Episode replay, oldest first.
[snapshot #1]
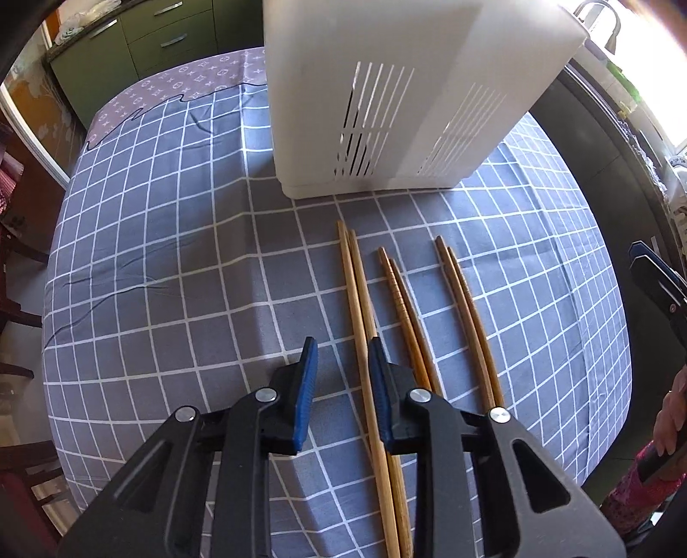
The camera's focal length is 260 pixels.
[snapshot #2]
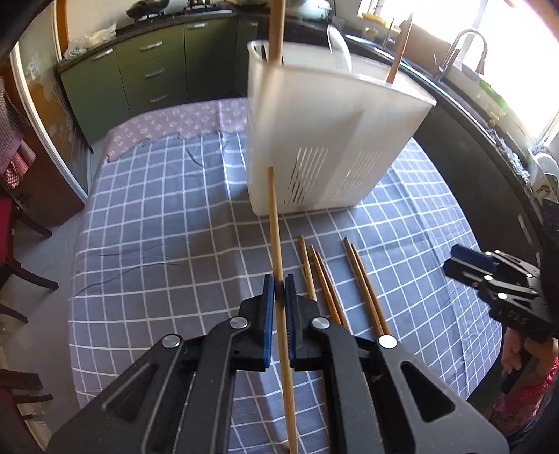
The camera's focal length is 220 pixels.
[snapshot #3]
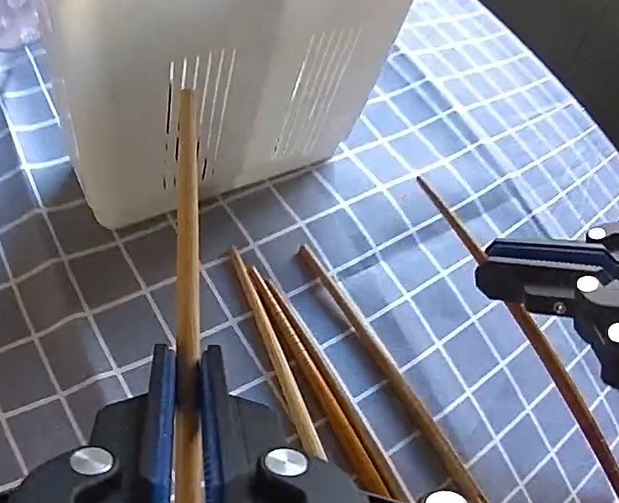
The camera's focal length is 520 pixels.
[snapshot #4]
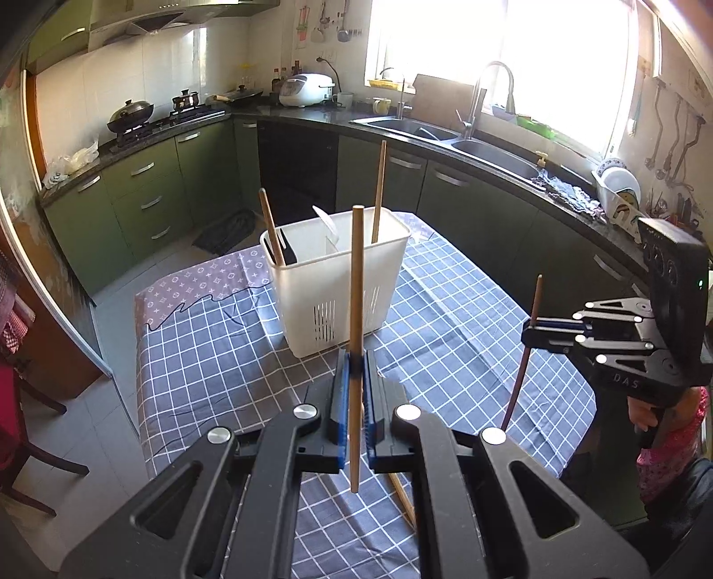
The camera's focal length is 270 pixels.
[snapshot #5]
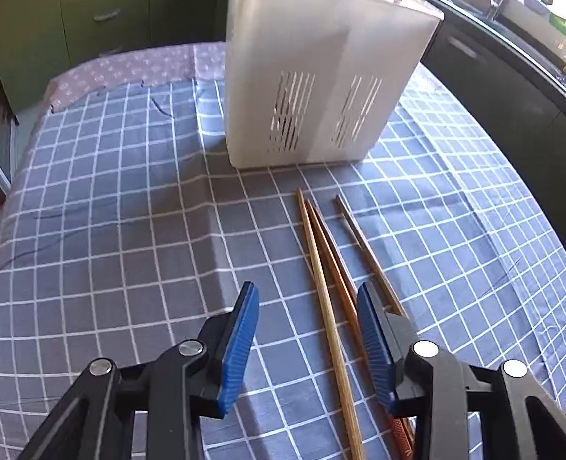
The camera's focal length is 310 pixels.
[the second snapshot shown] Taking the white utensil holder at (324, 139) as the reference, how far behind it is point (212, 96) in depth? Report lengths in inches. 53.7
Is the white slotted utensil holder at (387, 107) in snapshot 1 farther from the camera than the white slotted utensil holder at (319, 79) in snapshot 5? nope
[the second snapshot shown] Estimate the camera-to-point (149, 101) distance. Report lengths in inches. 45.9
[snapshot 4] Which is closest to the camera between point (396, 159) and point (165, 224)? point (396, 159)
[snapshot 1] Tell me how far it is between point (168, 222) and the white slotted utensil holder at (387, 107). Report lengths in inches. 5.7
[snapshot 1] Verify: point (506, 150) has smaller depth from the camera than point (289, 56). nope
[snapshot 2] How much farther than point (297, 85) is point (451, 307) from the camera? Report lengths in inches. 4.1
